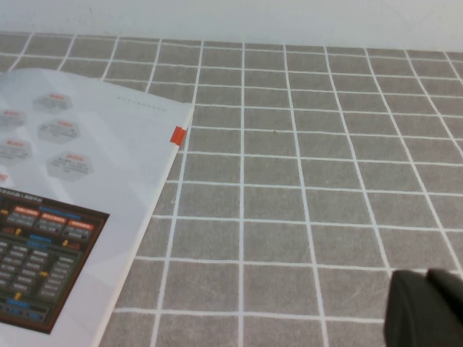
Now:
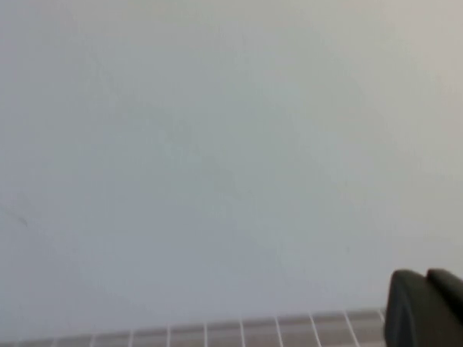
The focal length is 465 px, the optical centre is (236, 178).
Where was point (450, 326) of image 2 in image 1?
on the gripper
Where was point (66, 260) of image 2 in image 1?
out of view
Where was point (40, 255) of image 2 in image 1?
out of view
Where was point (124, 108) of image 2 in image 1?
out of view
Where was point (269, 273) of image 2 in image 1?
out of view
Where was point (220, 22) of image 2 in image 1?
out of view
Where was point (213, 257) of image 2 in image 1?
out of view
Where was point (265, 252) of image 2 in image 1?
out of view
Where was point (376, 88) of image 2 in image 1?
out of view
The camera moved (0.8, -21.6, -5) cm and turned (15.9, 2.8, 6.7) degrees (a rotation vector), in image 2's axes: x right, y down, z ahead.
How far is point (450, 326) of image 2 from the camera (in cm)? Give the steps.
Match in image 1: it moves with the camera, so can't triangulate
Depth by eye ≈ 8.8 cm
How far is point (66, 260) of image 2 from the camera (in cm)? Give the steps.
Match in image 1: out of view, so can't triangulate
Depth by eye ≈ 56.8 cm
